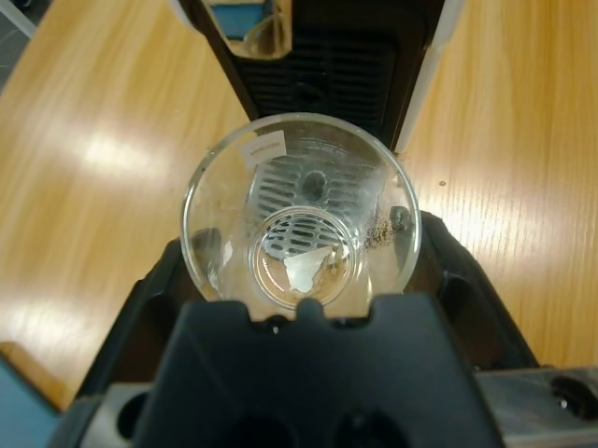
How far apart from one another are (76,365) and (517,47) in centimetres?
41.5

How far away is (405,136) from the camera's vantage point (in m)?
0.175

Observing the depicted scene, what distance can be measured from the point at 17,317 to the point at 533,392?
1.062 ft

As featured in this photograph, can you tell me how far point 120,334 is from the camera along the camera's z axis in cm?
7.3

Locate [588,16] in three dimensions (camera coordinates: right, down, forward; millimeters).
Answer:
(232, -186, 208)

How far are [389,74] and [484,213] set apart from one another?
4.98 inches

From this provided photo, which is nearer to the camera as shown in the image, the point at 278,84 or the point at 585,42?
the point at 278,84

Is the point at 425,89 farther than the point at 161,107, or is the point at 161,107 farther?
the point at 161,107

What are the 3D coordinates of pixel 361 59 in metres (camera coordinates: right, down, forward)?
(0.021, -0.069, 0.105)

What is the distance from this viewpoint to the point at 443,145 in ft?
0.663

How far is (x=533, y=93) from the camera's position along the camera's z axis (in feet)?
0.659

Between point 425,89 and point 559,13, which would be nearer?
point 425,89

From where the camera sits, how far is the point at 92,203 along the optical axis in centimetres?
23.1

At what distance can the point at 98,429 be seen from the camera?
1.96 inches

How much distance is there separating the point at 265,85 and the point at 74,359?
23.5cm

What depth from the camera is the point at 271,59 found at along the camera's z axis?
111 millimetres

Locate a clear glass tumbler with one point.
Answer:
[299, 219]

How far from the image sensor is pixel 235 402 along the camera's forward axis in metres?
0.045
